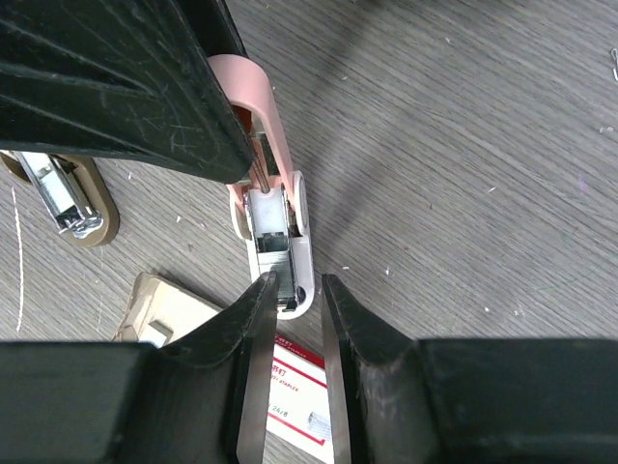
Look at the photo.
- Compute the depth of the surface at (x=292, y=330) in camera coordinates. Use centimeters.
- Estimated at 17.9 cm.
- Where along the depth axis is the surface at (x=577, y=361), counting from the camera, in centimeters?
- 3.3 cm from the camera.
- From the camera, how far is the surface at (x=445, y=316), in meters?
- About 0.165 m from the camera.
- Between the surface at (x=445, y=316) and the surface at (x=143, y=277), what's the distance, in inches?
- Roughly 5.6 in.
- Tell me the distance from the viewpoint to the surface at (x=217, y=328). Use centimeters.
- The surface at (x=217, y=328) sits about 9.0 cm away.
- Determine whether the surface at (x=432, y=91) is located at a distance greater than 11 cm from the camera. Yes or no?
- yes
